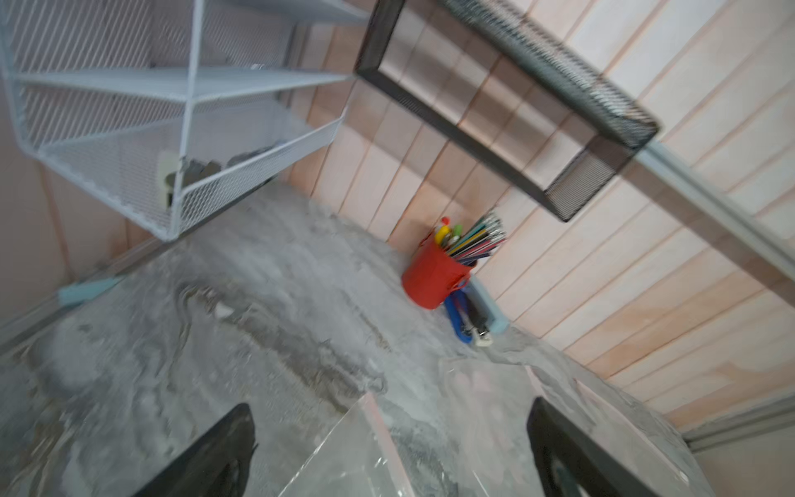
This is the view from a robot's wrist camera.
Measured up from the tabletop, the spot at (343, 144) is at 0.10 m.
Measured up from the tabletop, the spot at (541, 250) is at 0.14 m.
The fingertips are 0.23 m off the tabletop.
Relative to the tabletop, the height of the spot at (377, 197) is 0.05 m.
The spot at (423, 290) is 0.03 m above the tabletop.
